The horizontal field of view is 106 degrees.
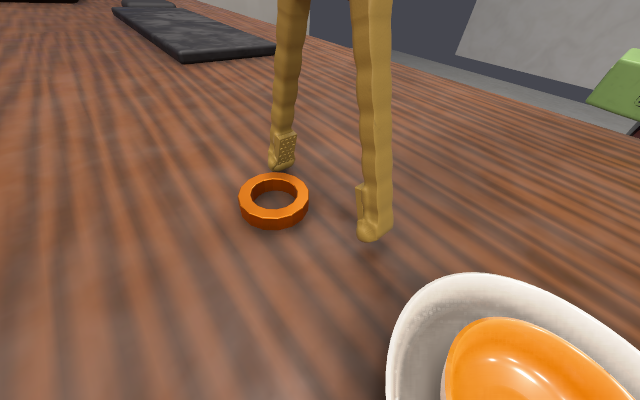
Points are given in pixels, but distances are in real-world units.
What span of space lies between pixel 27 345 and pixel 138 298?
0.05 metres

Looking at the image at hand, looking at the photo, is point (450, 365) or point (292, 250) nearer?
point (450, 365)

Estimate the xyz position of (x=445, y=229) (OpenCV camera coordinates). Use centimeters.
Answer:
(10.4, 2.4, 20.0)

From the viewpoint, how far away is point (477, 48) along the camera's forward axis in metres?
5.48

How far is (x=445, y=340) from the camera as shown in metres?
0.13

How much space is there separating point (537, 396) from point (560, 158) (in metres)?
0.32

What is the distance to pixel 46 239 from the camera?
0.16 m

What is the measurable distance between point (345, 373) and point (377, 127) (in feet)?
0.41

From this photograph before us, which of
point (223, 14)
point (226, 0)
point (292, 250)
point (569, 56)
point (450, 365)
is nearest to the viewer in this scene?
point (450, 365)

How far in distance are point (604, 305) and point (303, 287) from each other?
0.20 meters

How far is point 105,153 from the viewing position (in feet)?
0.78

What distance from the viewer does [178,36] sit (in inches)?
20.67

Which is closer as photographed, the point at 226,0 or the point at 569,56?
the point at 226,0

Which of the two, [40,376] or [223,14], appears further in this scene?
[223,14]

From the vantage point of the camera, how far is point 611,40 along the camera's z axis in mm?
4087

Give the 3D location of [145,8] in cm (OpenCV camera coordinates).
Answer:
(-56.1, -61.6, 77.8)

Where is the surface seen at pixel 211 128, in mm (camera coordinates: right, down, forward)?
(-131, -86, 291)

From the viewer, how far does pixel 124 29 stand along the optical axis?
2.113 ft

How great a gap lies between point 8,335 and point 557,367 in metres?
0.26

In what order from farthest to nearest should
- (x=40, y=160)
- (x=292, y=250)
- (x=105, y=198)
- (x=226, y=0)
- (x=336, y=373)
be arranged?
(x=226, y=0) → (x=40, y=160) → (x=105, y=198) → (x=292, y=250) → (x=336, y=373)

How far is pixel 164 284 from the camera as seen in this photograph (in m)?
0.15

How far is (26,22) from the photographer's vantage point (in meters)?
0.61

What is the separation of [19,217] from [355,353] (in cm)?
24.9
